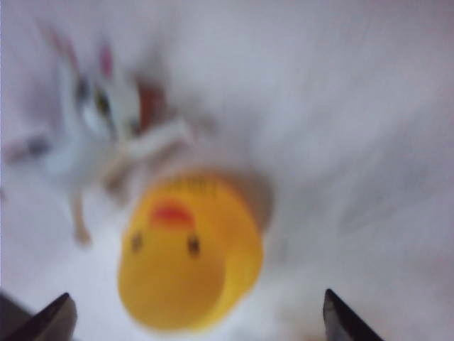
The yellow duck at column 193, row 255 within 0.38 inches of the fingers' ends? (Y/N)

N.

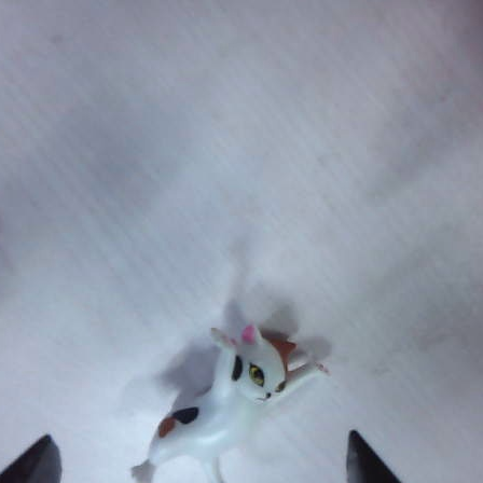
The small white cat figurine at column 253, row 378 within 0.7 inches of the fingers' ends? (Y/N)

N.

